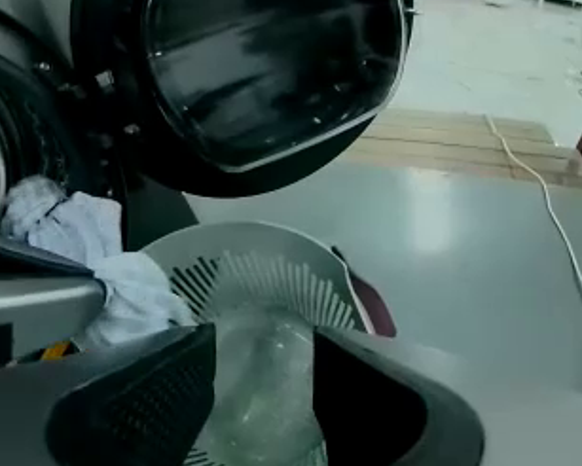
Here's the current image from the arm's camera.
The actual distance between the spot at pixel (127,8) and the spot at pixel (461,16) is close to 154.4 inches.
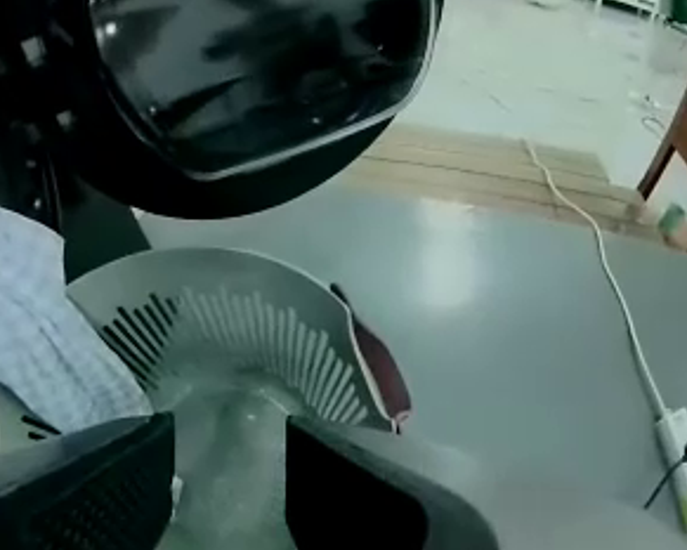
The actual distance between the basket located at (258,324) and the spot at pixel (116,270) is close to 6.6 inches.
